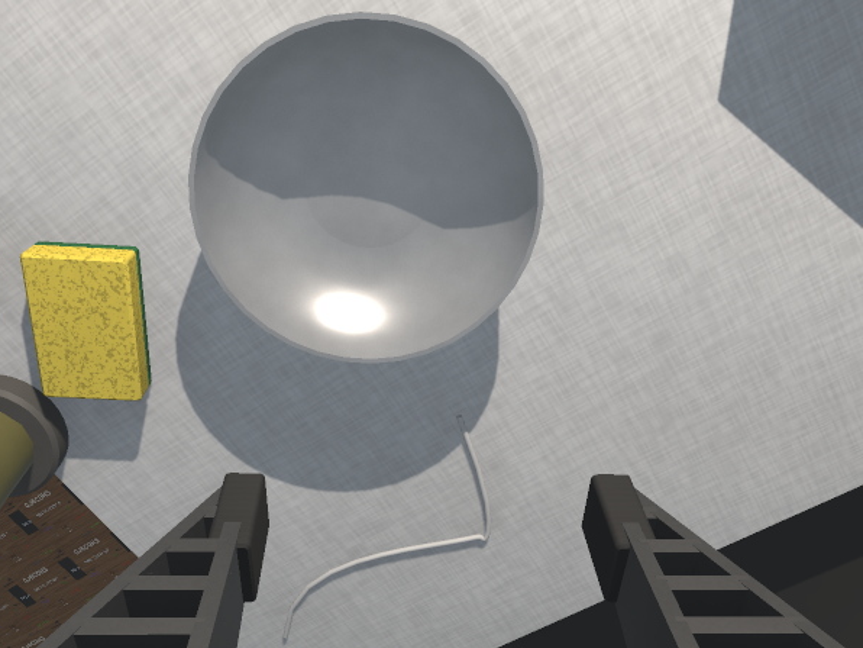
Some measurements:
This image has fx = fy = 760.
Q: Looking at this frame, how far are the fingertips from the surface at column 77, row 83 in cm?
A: Estimated at 38.2 cm.
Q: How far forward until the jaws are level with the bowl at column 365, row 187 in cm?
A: Something like 32.4 cm.
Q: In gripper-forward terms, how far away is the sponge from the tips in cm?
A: 29.8 cm more.
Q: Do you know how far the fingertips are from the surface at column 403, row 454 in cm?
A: My estimate: 39.3 cm.
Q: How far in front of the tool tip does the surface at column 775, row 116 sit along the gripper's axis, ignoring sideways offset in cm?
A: 33.0 cm more.
